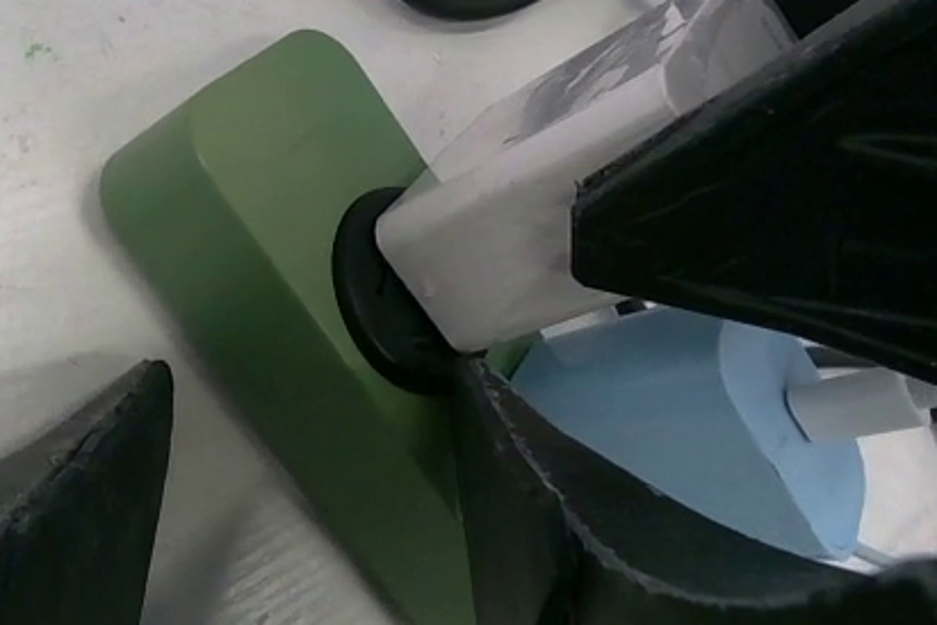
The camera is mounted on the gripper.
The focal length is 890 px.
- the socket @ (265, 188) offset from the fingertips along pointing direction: 1.8 centimeters
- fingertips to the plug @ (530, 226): 4.7 centimeters
